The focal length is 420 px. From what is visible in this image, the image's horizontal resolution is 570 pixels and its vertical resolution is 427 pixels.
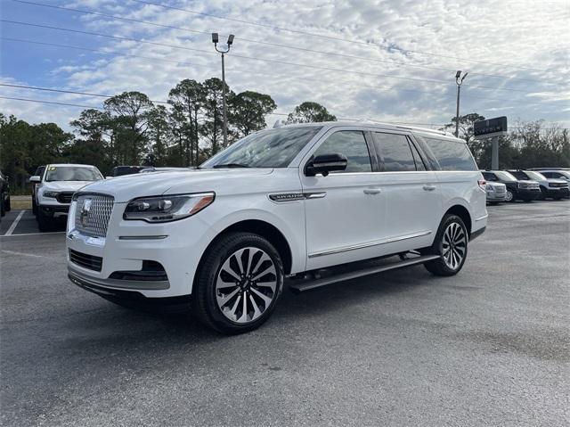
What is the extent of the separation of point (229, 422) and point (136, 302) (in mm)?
1293

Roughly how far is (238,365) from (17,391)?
4.69ft

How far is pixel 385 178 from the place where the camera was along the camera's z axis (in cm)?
481

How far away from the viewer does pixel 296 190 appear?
12.9ft

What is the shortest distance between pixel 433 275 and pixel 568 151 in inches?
2733

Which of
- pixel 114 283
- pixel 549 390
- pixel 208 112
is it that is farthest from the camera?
pixel 208 112

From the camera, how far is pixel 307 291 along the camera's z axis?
5.07 meters

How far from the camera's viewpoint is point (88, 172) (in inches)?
497

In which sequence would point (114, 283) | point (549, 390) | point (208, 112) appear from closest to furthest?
point (549, 390) → point (114, 283) → point (208, 112)

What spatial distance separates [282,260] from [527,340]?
2207 mm

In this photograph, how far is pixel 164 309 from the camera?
3232mm

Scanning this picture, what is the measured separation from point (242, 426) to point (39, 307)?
3266 millimetres

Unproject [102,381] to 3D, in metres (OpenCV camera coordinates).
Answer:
(-1.23, 1.13, 2.86)

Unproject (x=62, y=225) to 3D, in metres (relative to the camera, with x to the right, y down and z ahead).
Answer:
(-6.27, 0.33, 11.97)

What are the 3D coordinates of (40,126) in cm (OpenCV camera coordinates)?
(-3129, -1117, 5428)

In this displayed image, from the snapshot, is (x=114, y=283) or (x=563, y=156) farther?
(x=563, y=156)

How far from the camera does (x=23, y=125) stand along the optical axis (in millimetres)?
47188

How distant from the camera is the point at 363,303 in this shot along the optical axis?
4602mm

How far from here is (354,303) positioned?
4598 mm

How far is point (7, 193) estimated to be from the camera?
17.0 m

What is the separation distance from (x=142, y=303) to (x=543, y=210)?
18.8 metres

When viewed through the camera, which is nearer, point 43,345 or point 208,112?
point 43,345
